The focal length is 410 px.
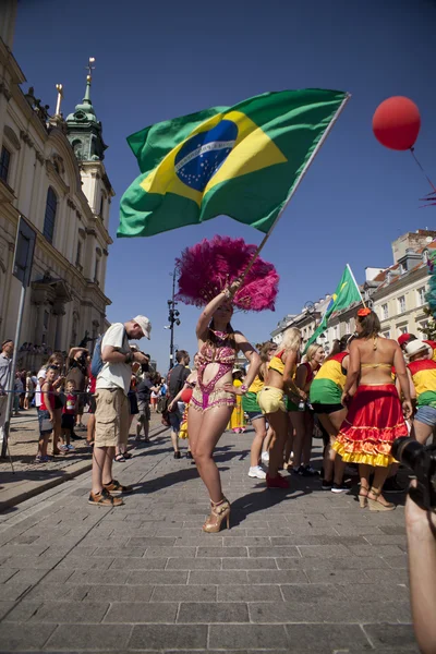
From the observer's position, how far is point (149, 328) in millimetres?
5000

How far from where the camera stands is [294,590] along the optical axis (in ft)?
7.43

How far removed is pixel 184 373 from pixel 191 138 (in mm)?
4837

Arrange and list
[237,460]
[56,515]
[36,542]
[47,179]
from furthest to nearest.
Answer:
[47,179], [237,460], [56,515], [36,542]

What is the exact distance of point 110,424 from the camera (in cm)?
443

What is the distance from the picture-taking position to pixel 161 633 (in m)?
1.85

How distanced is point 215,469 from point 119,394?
5.81 feet

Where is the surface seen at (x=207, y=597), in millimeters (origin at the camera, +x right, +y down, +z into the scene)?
(-55, 1438, 2186)

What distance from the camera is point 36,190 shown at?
28.6 metres

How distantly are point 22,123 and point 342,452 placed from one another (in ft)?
95.9

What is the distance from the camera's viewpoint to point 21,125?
25734 millimetres

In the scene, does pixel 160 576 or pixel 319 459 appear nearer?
pixel 160 576

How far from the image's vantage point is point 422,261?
3722 centimetres

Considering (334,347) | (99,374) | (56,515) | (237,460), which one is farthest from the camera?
(237,460)

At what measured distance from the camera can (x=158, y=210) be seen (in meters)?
4.39

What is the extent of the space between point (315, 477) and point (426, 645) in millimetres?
4960

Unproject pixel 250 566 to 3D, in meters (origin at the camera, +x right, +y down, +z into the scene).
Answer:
(0.20, 1.51, 2.60)

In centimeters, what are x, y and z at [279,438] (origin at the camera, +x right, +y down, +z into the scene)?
(71, 129, 476)

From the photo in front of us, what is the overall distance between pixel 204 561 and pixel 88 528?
1236 millimetres

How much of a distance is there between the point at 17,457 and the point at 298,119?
6605mm

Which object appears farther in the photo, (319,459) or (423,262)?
(423,262)

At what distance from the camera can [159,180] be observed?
14.3 feet

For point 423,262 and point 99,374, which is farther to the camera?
point 423,262
